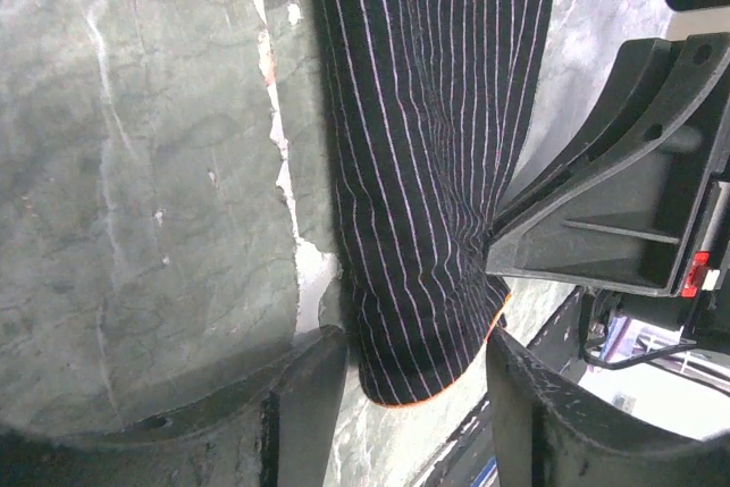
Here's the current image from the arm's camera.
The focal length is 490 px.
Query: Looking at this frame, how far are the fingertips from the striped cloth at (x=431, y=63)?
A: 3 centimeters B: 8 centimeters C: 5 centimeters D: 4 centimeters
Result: B
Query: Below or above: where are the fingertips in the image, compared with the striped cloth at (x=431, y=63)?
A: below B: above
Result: A
